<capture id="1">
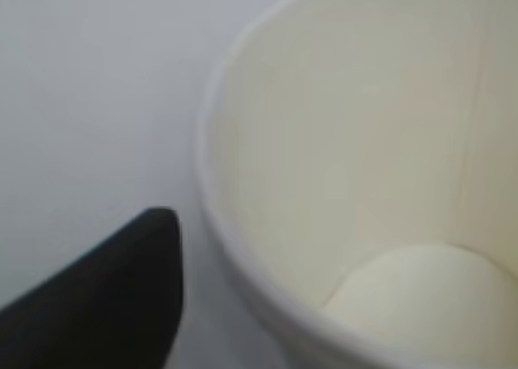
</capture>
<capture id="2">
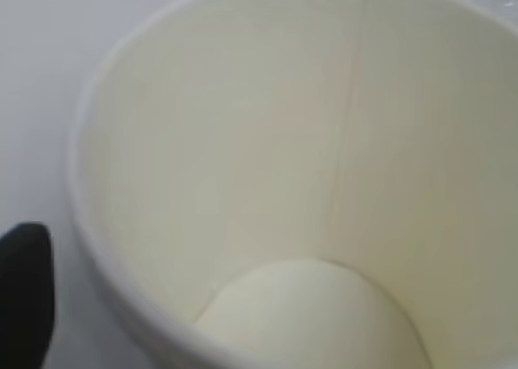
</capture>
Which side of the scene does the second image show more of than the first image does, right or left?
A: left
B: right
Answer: B
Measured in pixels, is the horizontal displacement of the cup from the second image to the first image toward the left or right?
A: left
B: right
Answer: B
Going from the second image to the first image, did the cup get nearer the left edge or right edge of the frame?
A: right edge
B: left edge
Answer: A
